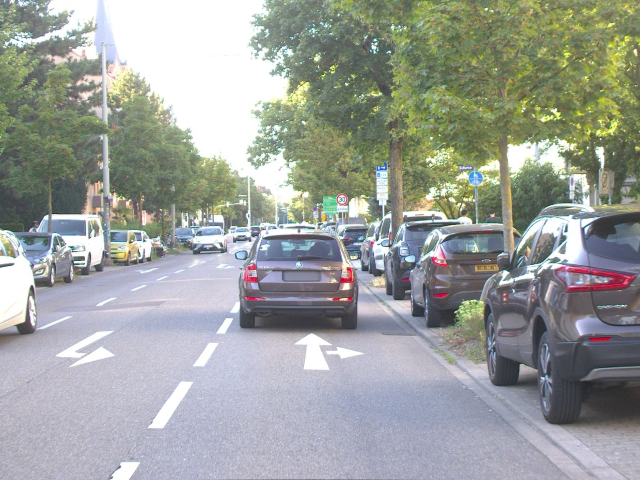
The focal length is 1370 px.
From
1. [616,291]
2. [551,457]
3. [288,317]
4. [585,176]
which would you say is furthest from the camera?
[585,176]

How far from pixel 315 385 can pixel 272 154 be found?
66559mm

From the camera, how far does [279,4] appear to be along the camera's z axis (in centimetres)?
3313

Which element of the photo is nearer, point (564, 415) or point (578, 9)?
point (564, 415)

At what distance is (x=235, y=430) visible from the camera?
32.9ft

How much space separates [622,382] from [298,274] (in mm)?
9727

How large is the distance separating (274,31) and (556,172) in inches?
1147

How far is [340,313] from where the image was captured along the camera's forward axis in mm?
18909

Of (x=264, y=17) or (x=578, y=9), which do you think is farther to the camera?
(x=264, y=17)

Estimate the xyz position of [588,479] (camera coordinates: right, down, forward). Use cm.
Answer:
(159, 141, 815)

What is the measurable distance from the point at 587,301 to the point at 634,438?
3.25 ft

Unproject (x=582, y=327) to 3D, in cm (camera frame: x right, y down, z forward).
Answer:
(181, 60, 949)

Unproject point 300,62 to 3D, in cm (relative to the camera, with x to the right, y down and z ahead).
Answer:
(-47, -425, 3295)

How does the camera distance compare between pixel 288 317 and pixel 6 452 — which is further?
pixel 288 317

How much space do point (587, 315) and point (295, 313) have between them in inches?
375

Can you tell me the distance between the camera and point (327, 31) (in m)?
32.3

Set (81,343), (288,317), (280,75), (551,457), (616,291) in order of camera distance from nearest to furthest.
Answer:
(551,457)
(616,291)
(81,343)
(288,317)
(280,75)

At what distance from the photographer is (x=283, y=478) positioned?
8.10 m

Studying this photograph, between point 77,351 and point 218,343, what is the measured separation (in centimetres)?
202

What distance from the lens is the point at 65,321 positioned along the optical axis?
22.4 metres

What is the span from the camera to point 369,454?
9045 mm

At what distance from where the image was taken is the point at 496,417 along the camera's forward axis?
10.9 metres

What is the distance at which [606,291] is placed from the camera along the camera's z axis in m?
9.51
